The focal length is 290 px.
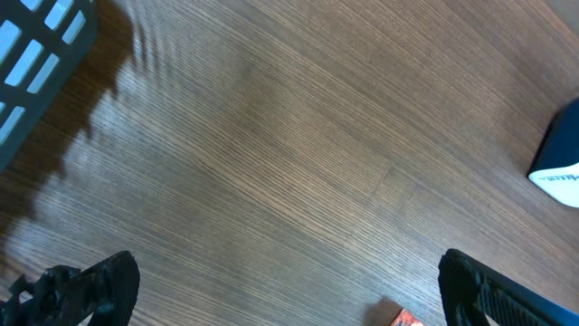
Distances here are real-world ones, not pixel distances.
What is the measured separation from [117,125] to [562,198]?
469 millimetres

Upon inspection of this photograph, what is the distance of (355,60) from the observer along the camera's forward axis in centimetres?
28.7

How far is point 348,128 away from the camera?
0.284 m

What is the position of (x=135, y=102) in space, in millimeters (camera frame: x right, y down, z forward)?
(-125, -49, 235)

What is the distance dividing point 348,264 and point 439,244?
4.15 inches

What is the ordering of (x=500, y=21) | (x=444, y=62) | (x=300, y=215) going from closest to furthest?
(x=300, y=215)
(x=444, y=62)
(x=500, y=21)

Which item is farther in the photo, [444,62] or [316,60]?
[444,62]

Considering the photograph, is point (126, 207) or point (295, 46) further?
point (295, 46)

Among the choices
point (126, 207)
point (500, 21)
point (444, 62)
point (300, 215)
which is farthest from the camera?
point (500, 21)

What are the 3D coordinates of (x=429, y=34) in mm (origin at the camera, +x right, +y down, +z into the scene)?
(147, -137, 310)

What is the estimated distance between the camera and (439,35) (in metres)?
0.313

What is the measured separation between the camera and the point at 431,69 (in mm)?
310

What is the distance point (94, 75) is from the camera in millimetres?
228

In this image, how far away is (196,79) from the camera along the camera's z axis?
0.248 m

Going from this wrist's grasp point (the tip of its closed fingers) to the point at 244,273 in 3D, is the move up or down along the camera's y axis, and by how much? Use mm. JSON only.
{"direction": "down", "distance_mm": 61}

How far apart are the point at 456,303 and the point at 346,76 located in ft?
0.776

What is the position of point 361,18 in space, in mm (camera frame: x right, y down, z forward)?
(70, -144, 290)

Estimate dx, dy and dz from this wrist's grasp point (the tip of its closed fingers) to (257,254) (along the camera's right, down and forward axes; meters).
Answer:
(-0.029, 0.046, 0.164)

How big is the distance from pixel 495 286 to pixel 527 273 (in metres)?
0.365

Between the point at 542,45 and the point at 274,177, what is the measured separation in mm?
366

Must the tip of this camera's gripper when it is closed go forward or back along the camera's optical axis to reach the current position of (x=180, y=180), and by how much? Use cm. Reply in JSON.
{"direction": "forward", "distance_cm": 14.8}

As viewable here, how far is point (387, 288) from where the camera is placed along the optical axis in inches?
11.48

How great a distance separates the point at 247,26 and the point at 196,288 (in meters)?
0.230

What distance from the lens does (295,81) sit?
0.889ft

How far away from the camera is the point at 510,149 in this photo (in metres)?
0.336

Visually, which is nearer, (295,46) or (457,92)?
(295,46)

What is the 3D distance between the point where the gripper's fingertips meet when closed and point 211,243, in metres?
0.171
